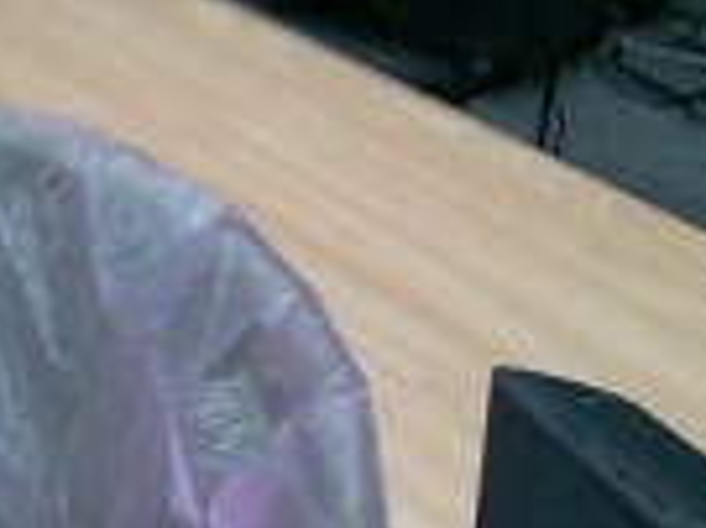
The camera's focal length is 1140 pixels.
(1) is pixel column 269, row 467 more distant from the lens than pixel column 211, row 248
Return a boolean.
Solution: False
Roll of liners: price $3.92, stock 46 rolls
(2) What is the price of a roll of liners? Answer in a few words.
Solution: $3.92 per roll
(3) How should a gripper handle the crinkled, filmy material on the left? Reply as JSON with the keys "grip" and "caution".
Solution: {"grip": "pinch a fold of the film gently at the rim", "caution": "pull slowly, as thin film can tear or slip"}
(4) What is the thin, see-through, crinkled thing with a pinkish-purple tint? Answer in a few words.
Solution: A thin plastic bag or liner
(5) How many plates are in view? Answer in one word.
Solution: Zero
